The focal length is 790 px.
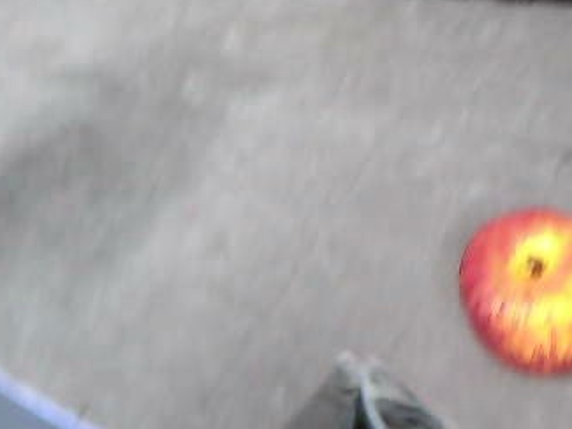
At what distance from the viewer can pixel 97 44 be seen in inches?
26.98

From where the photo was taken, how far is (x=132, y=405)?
45.9 centimetres

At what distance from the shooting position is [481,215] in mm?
437

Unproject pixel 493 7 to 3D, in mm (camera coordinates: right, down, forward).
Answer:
(140, -139, 527)

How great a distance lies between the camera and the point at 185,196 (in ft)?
1.772

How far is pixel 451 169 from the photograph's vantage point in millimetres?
464

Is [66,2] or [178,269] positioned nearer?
[178,269]

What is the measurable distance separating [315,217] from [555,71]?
0.564 ft

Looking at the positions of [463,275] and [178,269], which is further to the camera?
[178,269]

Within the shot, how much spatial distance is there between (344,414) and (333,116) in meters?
0.430

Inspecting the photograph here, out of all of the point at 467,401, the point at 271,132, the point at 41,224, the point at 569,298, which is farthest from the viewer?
the point at 41,224

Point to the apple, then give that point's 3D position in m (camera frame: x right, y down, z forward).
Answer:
[541, 289], at (0.108, 0.032, 0.329)

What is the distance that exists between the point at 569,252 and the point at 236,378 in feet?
0.650

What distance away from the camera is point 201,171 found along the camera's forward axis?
0.548 meters

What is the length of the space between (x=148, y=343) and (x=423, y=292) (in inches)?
6.63

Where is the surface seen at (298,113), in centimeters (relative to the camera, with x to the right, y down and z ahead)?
(0.9, -6.9, 54.3)

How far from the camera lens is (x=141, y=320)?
49.2cm

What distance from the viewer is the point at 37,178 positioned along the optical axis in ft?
2.012
